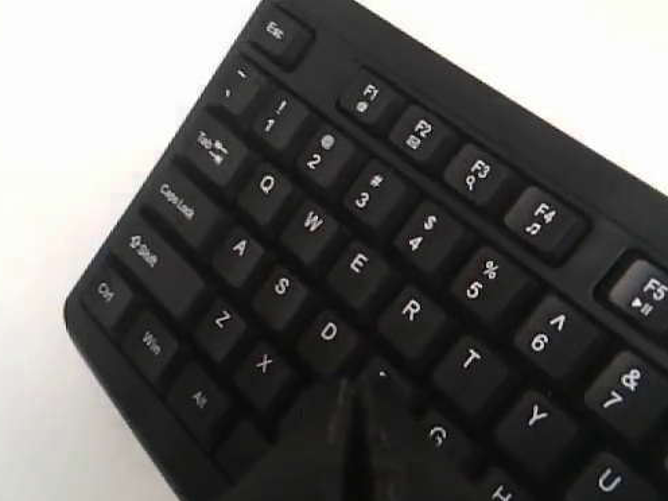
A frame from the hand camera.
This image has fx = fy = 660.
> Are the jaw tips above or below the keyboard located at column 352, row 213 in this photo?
below
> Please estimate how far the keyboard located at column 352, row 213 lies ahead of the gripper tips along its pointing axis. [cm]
about 7.2 centimetres
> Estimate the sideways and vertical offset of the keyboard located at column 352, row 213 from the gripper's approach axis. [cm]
0.1 centimetres right, 2.6 centimetres up
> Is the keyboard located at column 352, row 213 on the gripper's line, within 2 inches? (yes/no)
yes
